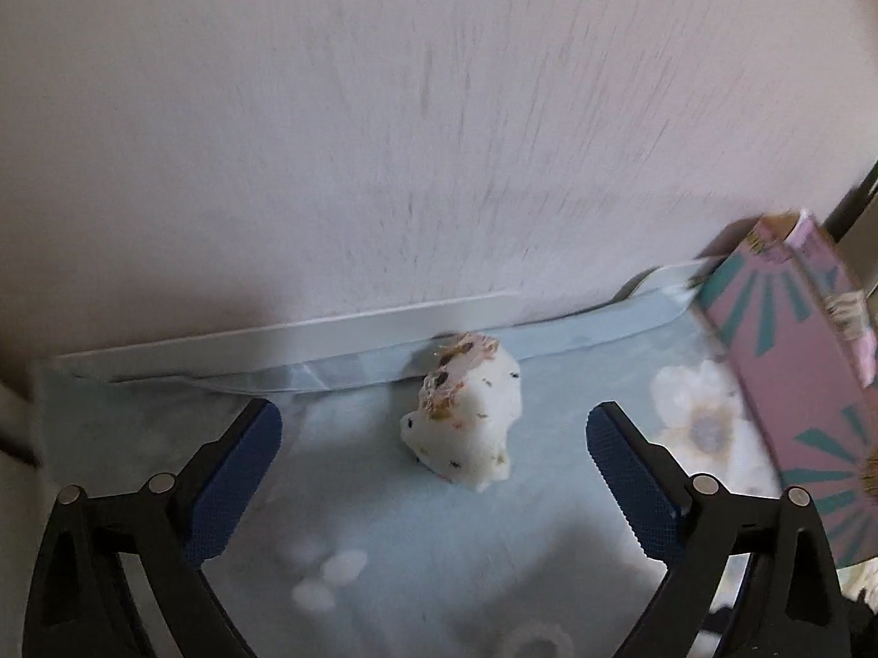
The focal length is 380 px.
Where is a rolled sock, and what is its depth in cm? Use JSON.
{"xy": [464, 410], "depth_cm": 16.0}
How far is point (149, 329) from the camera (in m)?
0.146
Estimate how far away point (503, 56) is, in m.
0.099
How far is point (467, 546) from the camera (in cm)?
15.9
